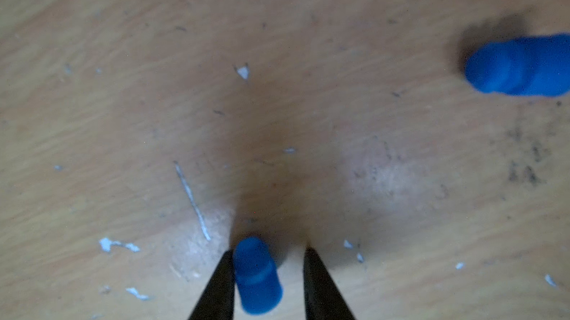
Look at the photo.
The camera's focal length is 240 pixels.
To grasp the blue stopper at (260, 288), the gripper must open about 1.4 centimetres.
